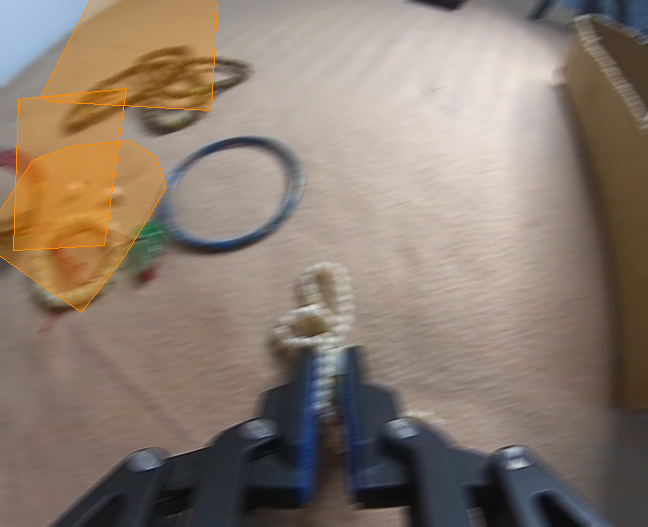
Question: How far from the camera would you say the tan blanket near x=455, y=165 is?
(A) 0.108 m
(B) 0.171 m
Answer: (B) 0.171 m

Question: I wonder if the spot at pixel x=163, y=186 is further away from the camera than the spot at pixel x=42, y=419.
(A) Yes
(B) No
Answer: (A) Yes

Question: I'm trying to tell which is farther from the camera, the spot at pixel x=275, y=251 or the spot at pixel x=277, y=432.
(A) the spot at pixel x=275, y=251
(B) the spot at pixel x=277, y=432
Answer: (A) the spot at pixel x=275, y=251

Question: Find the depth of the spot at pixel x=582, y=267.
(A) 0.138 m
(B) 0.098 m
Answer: (A) 0.138 m

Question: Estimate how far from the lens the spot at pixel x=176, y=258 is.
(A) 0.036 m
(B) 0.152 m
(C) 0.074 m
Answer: (B) 0.152 m

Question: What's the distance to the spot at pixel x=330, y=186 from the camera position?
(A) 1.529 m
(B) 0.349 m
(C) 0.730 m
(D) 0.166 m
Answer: (D) 0.166 m

